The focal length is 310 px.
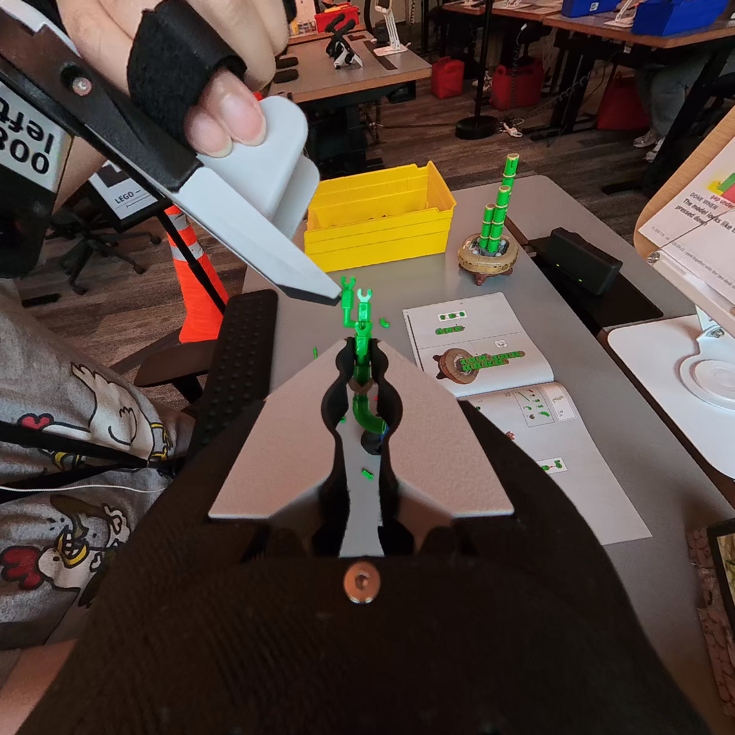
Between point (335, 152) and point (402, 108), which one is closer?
point (335, 152)

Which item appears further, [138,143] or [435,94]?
[435,94]

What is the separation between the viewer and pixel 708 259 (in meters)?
0.304

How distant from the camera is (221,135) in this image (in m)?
0.113

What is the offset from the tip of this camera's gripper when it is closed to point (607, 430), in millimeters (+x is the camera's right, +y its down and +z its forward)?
(290, 89, 218)

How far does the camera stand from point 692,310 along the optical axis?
0.463 metres

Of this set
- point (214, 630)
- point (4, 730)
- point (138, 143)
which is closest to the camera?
point (214, 630)

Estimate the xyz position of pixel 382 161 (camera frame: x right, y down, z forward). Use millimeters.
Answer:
(136, -1847, 2769)

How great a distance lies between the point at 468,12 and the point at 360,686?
15.599ft

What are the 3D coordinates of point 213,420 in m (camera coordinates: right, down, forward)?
(-0.216, 0.075, 0.434)

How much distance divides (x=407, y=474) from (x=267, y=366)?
1.493 ft

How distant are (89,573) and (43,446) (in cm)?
12.3

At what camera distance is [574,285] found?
529mm

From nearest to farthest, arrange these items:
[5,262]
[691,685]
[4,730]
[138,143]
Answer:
[138,143] < [5,262] < [4,730] < [691,685]

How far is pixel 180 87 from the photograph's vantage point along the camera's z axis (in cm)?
10.4

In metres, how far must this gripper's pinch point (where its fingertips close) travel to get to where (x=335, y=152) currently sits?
2.118

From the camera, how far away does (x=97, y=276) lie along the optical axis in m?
2.171

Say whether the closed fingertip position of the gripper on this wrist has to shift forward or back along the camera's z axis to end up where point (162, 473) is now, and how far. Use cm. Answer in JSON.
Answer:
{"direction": "forward", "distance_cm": 23.5}

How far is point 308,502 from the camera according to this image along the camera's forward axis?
67 mm

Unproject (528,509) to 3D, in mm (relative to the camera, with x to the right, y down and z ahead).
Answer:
(34, 30, 65)

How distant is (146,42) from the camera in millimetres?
101

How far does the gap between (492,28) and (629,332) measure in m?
4.350

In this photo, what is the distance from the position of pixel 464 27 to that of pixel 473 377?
5.142 meters

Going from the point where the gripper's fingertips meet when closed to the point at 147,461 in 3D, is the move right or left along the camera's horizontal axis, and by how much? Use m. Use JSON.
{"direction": "left", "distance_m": 0.262}

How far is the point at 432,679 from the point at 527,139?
3.579 m

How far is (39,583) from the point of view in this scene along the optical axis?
0.241m
